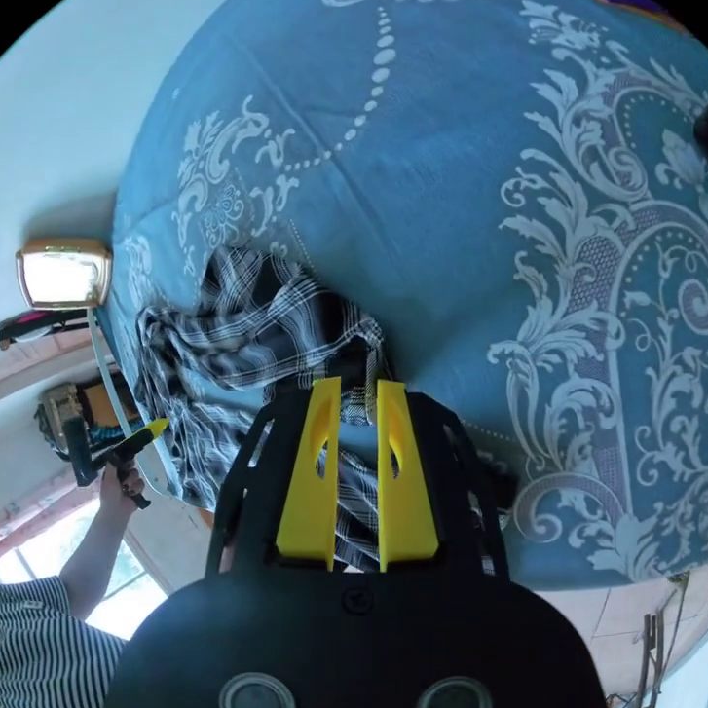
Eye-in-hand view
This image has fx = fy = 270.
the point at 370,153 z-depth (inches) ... 6
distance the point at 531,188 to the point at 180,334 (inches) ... 17
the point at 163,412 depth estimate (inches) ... 21
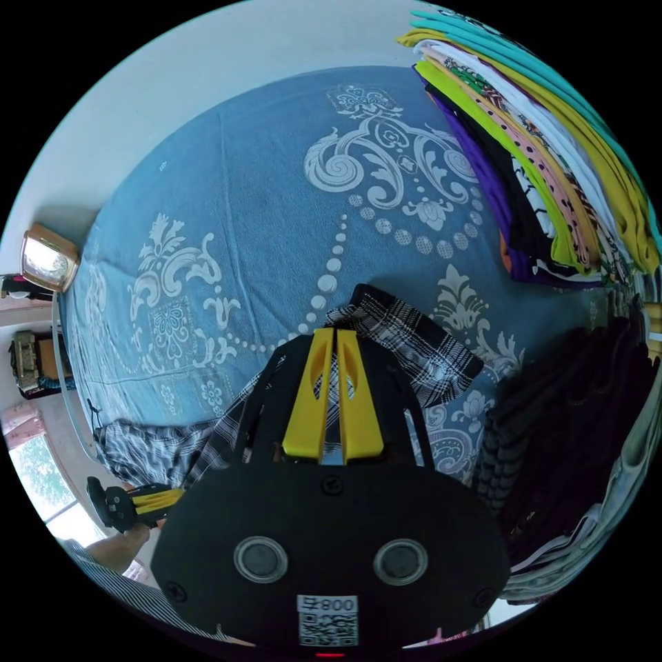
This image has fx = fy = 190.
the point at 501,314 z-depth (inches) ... 6
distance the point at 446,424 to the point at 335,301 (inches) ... 6
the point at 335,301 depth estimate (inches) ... 7
